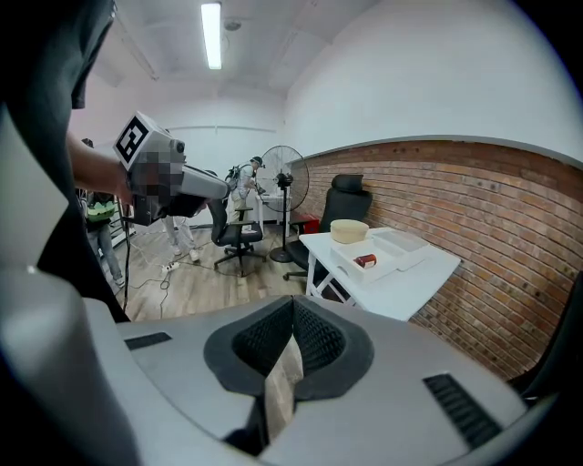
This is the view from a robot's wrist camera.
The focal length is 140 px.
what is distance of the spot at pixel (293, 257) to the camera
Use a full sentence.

The spot at pixel (293, 257) lies at roughly 1.221 m from the camera.

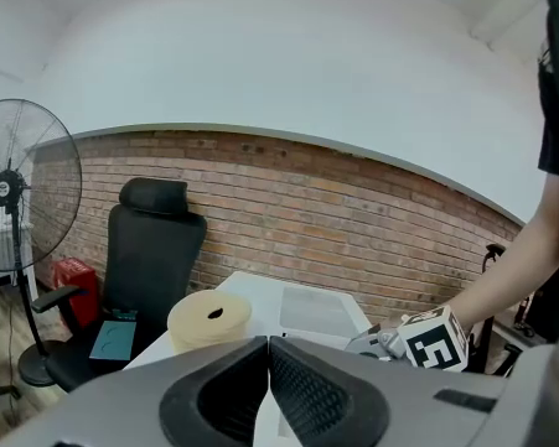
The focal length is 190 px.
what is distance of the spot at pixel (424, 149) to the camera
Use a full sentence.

The spot at pixel (424, 149) lies at roughly 0.754 m from the camera.

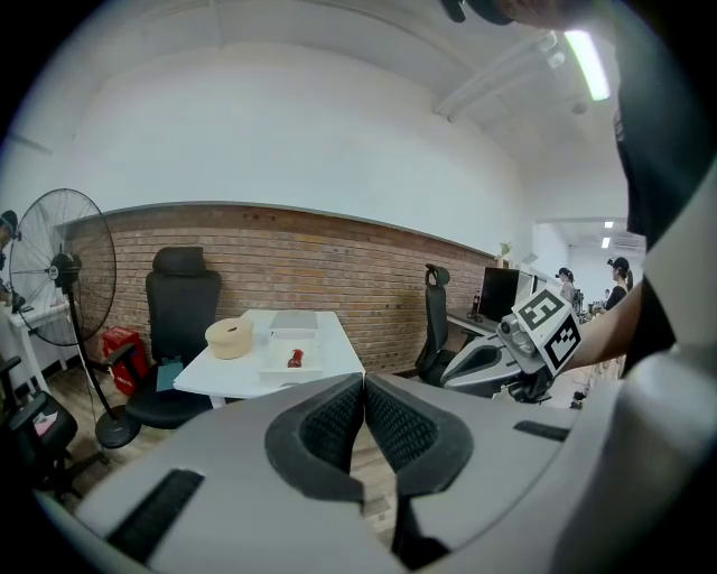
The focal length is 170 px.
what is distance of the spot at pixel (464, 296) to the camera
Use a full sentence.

The spot at pixel (464, 296) lies at roughly 1.765 m from the camera.

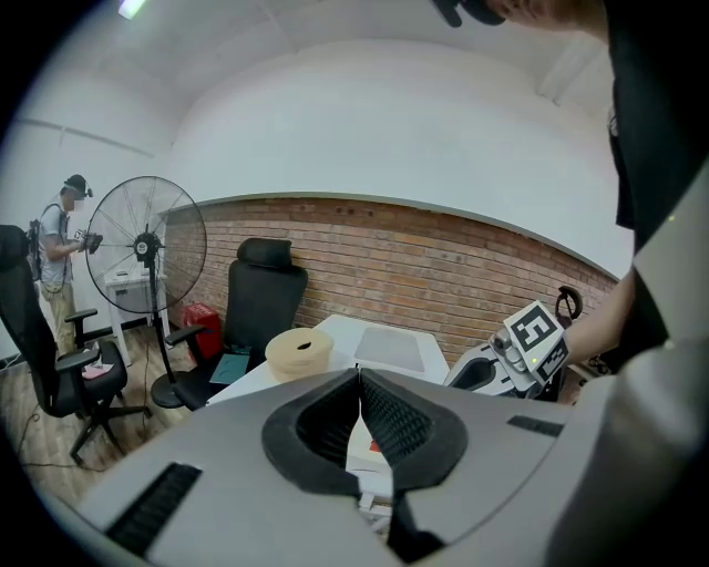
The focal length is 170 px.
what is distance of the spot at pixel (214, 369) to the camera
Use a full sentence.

The spot at pixel (214, 369) lies at roughly 0.637 m from the camera.

